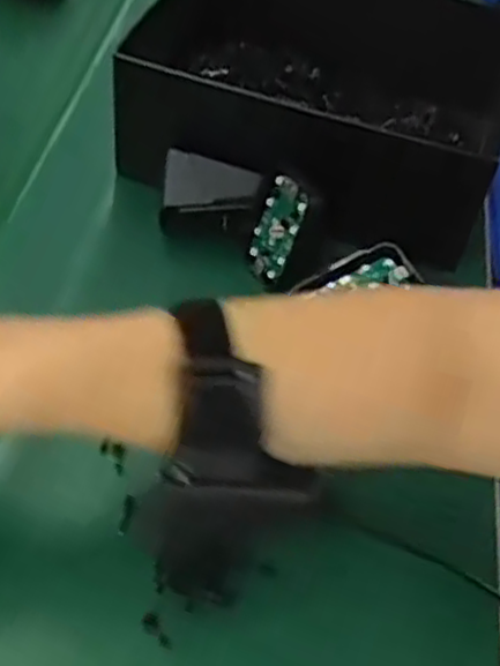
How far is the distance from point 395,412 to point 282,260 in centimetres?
16.8

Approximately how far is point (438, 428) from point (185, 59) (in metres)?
0.331

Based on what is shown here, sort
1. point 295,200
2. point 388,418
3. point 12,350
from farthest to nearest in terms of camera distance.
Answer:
point 295,200 > point 388,418 > point 12,350

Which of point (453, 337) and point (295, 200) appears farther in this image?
point (295, 200)

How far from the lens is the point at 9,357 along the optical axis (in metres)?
0.305

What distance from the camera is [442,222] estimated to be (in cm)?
48.7

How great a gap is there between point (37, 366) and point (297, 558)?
6.18 inches

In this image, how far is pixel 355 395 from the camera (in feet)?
1.099

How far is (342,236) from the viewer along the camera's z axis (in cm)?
50.8

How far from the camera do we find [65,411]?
31.2cm

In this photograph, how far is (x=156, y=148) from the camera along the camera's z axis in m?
0.506

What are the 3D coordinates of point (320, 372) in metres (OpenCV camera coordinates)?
(0.028, 0.016, 0.333)

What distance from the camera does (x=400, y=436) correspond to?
34.2 centimetres

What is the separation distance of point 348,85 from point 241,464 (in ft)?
1.153

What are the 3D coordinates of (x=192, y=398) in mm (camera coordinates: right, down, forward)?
(-22, 25, 315)

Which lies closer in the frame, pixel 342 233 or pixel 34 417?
pixel 34 417

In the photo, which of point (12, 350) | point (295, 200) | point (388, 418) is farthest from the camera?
point (295, 200)

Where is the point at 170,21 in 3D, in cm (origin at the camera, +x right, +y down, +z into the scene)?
(-5.2, -20.5, 54.5)

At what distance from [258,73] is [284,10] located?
0.189 feet

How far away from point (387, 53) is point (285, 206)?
0.754 ft

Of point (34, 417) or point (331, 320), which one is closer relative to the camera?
point (34, 417)

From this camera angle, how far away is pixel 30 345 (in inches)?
12.10

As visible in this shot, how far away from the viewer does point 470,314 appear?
13.12 inches
